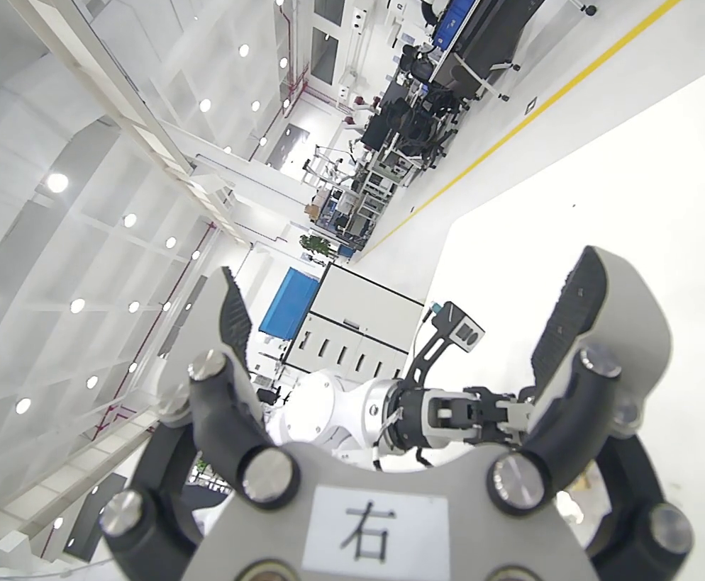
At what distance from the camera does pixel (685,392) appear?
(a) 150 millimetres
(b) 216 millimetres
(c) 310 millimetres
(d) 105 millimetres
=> b
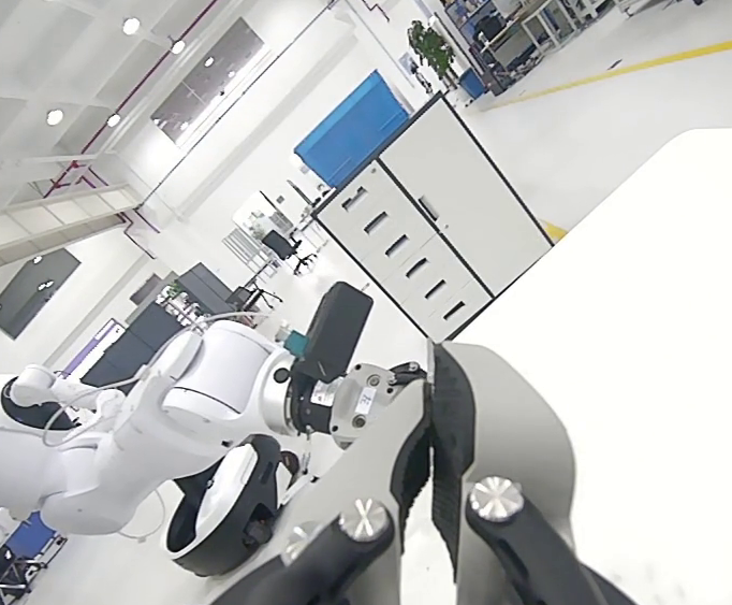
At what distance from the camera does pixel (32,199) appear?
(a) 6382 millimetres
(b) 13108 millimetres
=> a
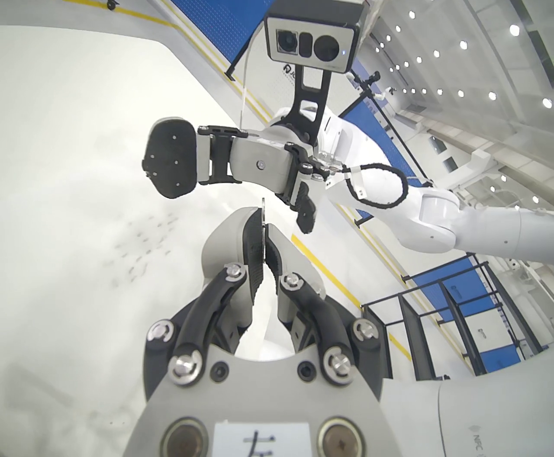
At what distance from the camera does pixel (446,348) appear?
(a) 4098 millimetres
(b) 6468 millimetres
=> a
